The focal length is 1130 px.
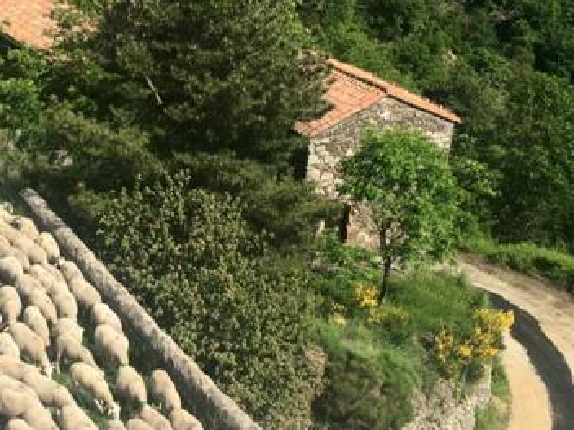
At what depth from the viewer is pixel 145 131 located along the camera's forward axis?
26.2 meters

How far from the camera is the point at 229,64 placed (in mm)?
26296

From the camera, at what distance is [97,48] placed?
27744 millimetres

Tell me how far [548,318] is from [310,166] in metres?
9.82

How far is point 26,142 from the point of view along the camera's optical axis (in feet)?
99.5

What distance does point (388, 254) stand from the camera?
94.3 ft

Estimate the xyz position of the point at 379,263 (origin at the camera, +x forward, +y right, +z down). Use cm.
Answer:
(3225, 261, 136)

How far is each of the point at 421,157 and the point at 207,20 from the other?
670 centimetres

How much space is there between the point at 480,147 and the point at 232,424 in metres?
36.3

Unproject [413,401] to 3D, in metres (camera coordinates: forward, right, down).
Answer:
(26.55, 2.95, 4.36)

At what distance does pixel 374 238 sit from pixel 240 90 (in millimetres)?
9963

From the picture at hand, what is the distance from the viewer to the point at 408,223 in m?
28.6

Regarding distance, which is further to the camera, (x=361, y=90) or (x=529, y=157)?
(x=529, y=157)

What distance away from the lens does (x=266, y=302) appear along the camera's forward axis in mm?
23595

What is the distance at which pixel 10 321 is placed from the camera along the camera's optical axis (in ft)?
72.7

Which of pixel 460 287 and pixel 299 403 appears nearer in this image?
pixel 299 403

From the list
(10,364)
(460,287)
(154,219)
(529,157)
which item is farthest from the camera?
(529,157)

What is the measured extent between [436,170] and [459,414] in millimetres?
6168

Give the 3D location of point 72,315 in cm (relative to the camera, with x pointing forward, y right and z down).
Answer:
(2269, -430, 201)

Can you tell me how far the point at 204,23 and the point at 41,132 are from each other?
18.1 ft

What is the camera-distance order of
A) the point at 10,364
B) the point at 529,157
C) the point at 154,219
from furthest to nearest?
the point at 529,157 → the point at 154,219 → the point at 10,364

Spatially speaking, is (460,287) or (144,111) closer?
(144,111)

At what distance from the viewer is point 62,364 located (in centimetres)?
2186
